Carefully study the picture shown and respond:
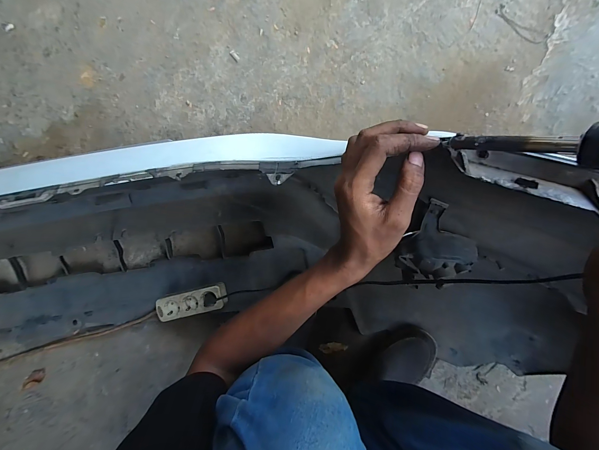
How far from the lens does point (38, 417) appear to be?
67.1cm

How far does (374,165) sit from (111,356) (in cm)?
79.5

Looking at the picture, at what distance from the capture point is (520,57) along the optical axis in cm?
59.7

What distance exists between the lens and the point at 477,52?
1.980ft

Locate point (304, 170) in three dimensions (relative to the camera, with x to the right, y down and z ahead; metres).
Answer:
(0.010, -0.116, 0.564)

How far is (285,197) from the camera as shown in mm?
576

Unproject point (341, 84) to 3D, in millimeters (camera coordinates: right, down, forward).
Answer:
(98, -327, 619)

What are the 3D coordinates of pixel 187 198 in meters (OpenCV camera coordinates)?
(-0.265, -0.063, 0.626)

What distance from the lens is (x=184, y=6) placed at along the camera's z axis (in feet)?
2.051

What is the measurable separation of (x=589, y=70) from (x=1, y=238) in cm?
137.8

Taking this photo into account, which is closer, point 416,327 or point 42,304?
point 416,327

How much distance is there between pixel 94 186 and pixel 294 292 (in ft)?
1.227

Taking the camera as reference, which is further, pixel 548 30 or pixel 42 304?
pixel 42 304

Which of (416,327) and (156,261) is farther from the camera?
(156,261)

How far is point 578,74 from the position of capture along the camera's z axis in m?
0.574

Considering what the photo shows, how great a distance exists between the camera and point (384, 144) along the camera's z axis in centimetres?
23.0

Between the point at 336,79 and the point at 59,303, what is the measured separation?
0.863 meters

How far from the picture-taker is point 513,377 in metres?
0.608

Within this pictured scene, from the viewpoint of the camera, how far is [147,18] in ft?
2.053

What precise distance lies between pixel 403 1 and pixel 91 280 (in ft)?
3.232

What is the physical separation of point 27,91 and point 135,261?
48.3 cm
